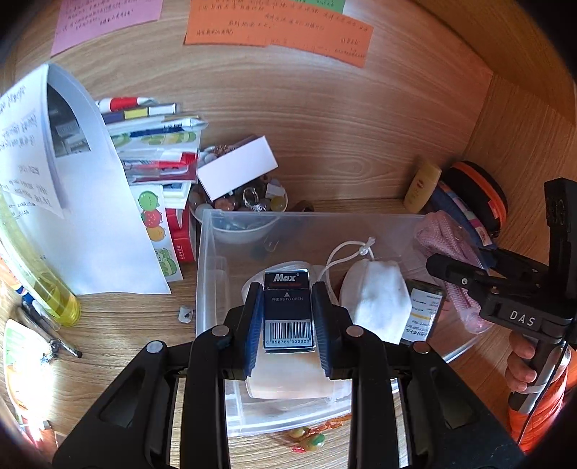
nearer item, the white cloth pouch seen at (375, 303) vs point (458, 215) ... the white cloth pouch seen at (375, 303)
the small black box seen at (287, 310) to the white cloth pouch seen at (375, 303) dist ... 5.2 centimeters
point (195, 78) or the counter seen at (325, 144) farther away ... the counter seen at (325, 144)
